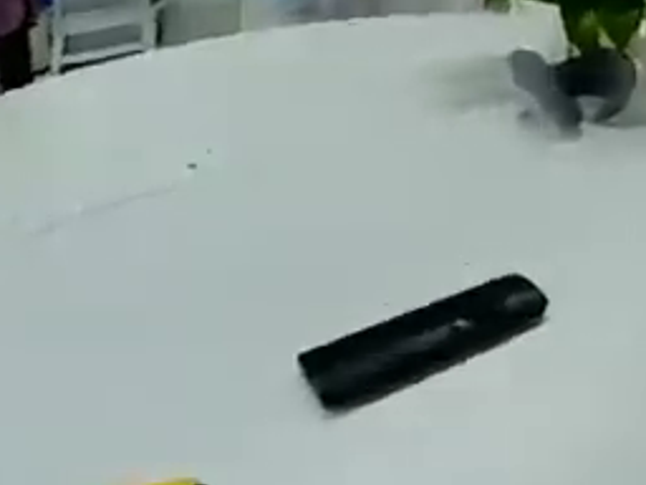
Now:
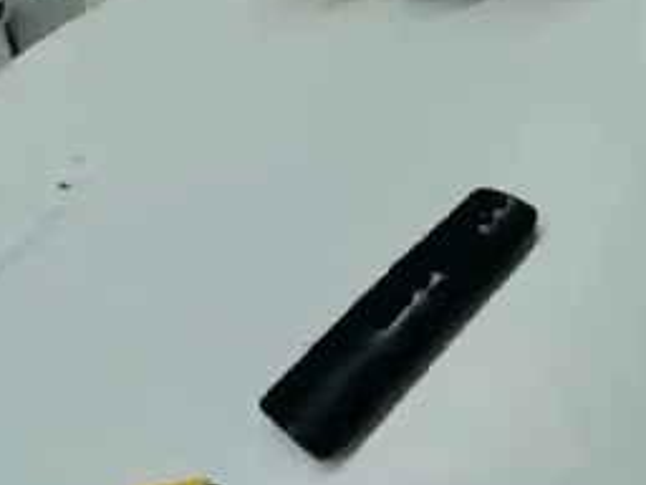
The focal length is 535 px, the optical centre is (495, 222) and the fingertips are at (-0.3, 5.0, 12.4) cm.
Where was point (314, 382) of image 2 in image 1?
[349, 355]
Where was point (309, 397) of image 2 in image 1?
[340, 364]
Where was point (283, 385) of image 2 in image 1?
[324, 350]
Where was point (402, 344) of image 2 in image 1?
[424, 353]
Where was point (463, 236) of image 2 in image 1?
[490, 301]
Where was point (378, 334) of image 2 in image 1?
[409, 339]
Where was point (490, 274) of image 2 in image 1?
[501, 332]
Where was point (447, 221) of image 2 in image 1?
[482, 287]
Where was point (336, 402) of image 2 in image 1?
[367, 373]
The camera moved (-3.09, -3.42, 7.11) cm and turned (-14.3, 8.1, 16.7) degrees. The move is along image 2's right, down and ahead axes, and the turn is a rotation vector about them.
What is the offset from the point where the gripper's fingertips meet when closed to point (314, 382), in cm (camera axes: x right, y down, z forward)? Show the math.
Match in image 1: (349, 355)
Lens distortion: noticeable, but triangulation still works here
Without the rotation = (349, 355) rotated by (14.3, -8.1, -16.7) degrees = (299, 270)
Parallax in y = 270 - 382 = -112 px
Pixels from centre = 270 - 222 = 48 px
Depth = (focal length * move down - pixels from centre * move ahead) / parallax = (535 * (-3.42) - 48 * 7.11) / (-112) = (-1829.7 - 341.28) / (-112) = -2170.98 / (-112) = 19.4 cm
Right of the camera ≈ -7.1 cm
Down from the camera ≈ 6.2 cm
From the fingertips = (right, down, depth) - fingertips = (-7.1, 6.2, 19.4) - (-0.3, 5.0, 12.4) = (-6.8, 1.2, 7.0) cm
Between the fingers? no
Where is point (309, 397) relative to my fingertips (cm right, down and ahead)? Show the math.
Match in image 1: (340, 364)
Lens distortion: noticeable, but triangulation still works here
Without the rotation = (340, 364) rotated by (14.3, -8.1, -16.7) degrees = (293, 281)
Parallax in y = 281 - 397 = -116 px
Pixels from centre = 281 - 222 = 59 px
Depth = (focal length * move down - pixels from centre * move ahead) / parallax = (535 * (-3.42) - 59 * 7.11) / (-116) = (-1829.7 - 419.49) / (-116) = -2249.19 / (-116) = 19.4 cm
Right of the camera ≈ -7.4 cm
Down from the camera ≈ 6.9 cm
From the fingertips = (right, down, depth) - fingertips = (-7.4, 6.9, 19.4) - (-0.3, 5.0, 12.4) = (-7.1, 1.9, 7.0) cm
Between the fingers? no
